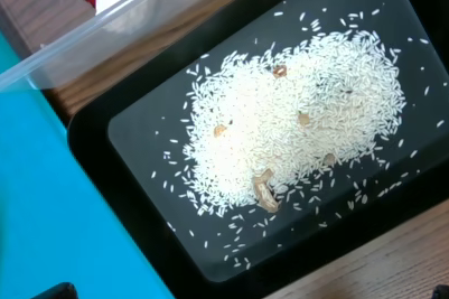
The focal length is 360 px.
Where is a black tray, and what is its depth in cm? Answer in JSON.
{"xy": [117, 145], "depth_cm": 29.7}
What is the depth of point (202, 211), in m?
0.30
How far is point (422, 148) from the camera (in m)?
0.28
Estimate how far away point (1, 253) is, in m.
0.32
